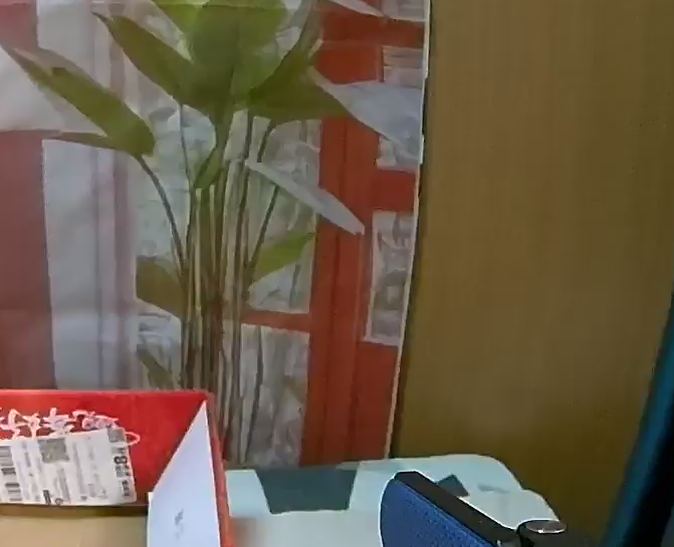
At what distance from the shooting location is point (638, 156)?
2.699 ft

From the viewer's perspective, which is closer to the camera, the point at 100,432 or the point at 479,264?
the point at 100,432

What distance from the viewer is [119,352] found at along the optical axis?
0.802m

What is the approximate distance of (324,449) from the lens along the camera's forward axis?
0.886 metres

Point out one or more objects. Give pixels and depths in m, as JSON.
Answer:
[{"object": "white barcode label", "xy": [58, 470], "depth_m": 0.611}]

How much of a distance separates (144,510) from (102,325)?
0.234 m

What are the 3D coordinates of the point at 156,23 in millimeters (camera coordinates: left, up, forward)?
(170, 249, 700)

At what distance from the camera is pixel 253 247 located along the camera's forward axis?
79.5 centimetres

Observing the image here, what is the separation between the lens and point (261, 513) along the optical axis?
0.676 m

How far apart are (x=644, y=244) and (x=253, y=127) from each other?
19.04 inches

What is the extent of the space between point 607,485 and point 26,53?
2.912ft

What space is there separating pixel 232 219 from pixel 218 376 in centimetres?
18.3

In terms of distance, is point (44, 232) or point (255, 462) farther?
point (255, 462)

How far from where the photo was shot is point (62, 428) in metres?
0.601

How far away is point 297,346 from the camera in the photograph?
2.753ft

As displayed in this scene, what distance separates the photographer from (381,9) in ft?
2.432

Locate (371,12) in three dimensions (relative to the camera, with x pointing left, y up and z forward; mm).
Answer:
(-44, 265, 740)
